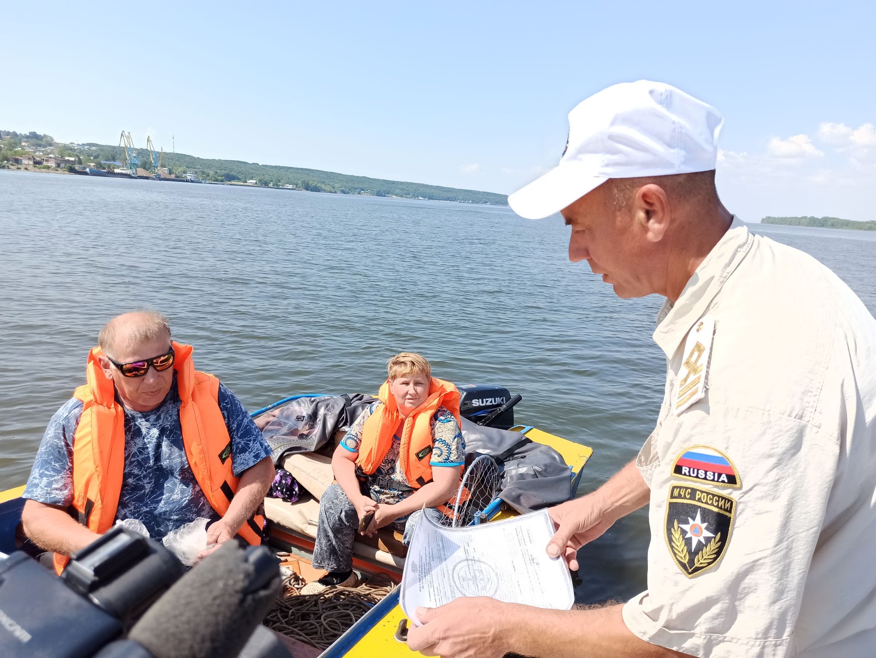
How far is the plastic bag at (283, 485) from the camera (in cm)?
457.0
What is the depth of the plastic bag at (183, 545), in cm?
308.2
